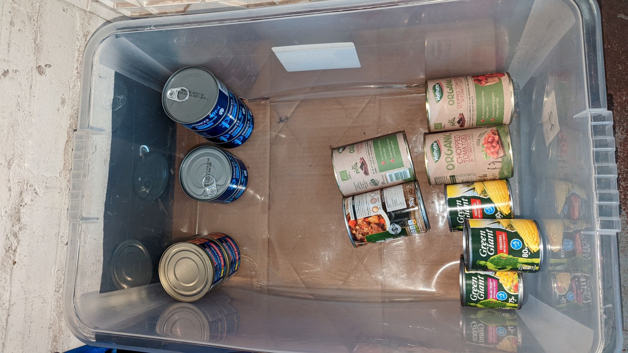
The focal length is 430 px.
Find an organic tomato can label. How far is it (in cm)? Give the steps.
Pixel: (469, 102)
Opposite edges: (426, 107), (514, 95)
Span in the image = √((514 − 426)² + (107 − 95)²) = 89 px
Physical span ≈ 10.6 cm
Distance = focal length × physical span / span in the image = 430 × 10.6 / 89 = 51.2 cm
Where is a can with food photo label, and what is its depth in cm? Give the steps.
Pixel: (468, 155)
Opposite edges: (425, 159), (512, 151)
Span in the image = √((512 − 425)² + (159 − 151)²) = 87 px
Physical span ≈ 10.4 cm
Distance = focal length × physical span / span in the image = 430 × 10.4 / 87 = 51.4 cm
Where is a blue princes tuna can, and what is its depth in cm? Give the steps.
Pixel: (204, 105)
Opposite edges: (168, 80), (249, 135)
Span in the image = √((249 − 168)² + (135 − 80)²) = 98 px
Physical span ≈ 11.7 cm
Distance = focal length × physical span / span in the image = 430 × 11.7 / 98 = 51.3 cm
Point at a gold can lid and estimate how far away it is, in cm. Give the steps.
Pixel: (186, 272)
Opposite edges: (176, 243), (196, 299)
Span in the image = √((196 − 176)² + (299 − 243)²) = 59 px
Physical span ≈ 7.3 cm
Distance = focal length × physical span / span in the image = 430 × 7.3 / 59 = 53.2 cm
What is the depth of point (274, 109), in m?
0.623
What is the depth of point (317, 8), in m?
0.472
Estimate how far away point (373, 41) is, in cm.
51.5
